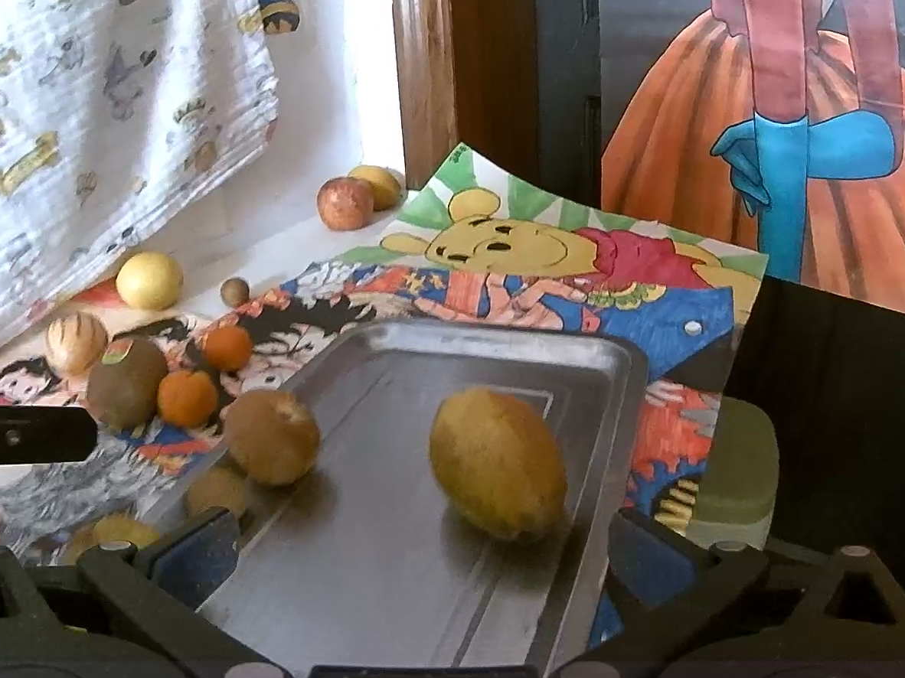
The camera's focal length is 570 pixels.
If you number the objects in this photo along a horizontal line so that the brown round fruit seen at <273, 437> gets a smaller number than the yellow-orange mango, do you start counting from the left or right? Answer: left
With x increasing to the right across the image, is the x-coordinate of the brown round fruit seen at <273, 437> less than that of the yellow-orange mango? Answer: yes
